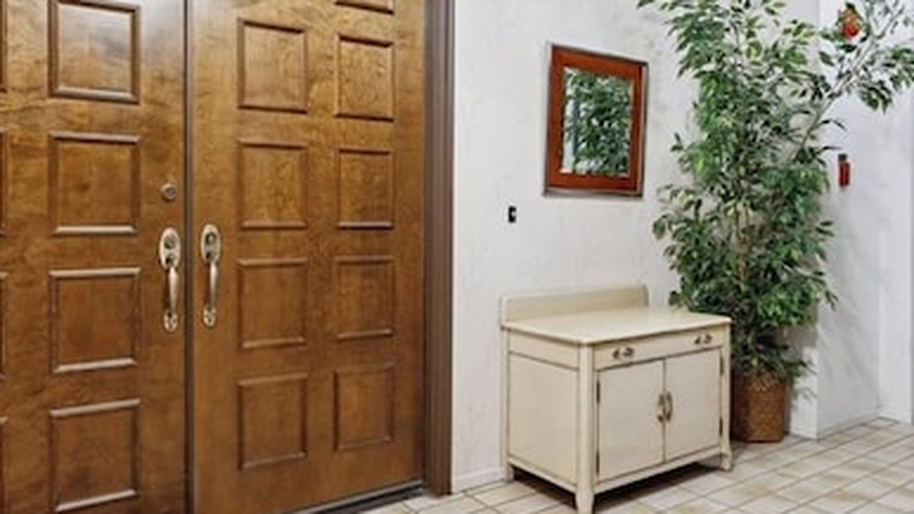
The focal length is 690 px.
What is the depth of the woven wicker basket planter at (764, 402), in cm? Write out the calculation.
Opposite edges: (761, 371), (761, 443)
Actual size ~ 34.9 cm
Apparent size = 443 - 371 = 72 px
Depth = focal length * actual size / apparent size = 690 * 34.9 / 72 = 334.5 cm
